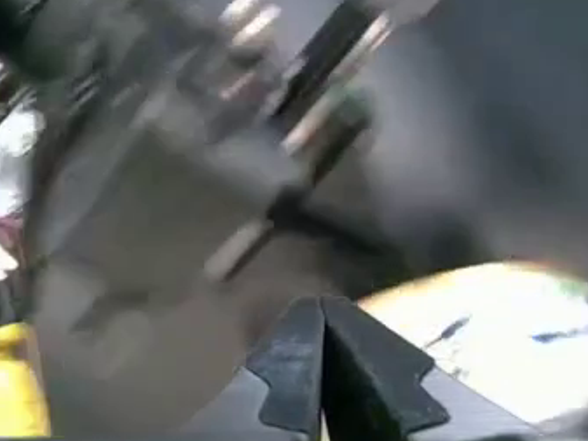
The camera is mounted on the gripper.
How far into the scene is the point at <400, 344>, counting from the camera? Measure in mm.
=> Approximately 82 millimeters.
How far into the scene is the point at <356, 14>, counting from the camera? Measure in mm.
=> Approximately 147 millimeters.
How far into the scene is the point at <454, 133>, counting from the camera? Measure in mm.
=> Approximately 238 millimeters.
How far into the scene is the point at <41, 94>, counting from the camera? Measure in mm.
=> Approximately 153 millimeters.
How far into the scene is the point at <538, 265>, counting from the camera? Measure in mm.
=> Approximately 200 millimeters.
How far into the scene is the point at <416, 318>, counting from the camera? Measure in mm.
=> Approximately 192 millimeters.
